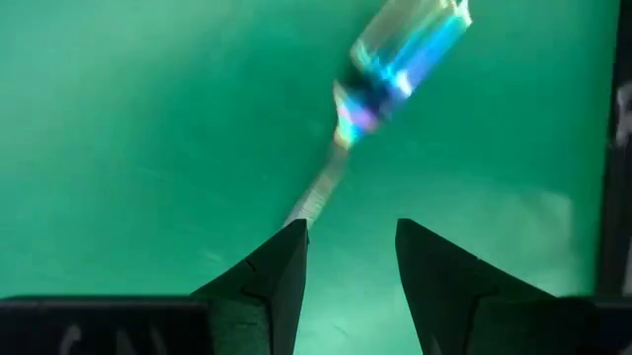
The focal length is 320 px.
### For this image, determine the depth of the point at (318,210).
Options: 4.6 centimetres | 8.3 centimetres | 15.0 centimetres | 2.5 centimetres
15.0 centimetres

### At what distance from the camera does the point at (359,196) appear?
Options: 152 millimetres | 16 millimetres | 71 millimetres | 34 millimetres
152 millimetres

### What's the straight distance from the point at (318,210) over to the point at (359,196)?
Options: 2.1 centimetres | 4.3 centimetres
2.1 centimetres

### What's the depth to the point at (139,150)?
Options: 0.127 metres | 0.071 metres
0.127 metres

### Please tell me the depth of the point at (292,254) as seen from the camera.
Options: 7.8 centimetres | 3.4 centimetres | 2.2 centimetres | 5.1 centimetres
7.8 centimetres

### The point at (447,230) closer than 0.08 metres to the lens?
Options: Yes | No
No

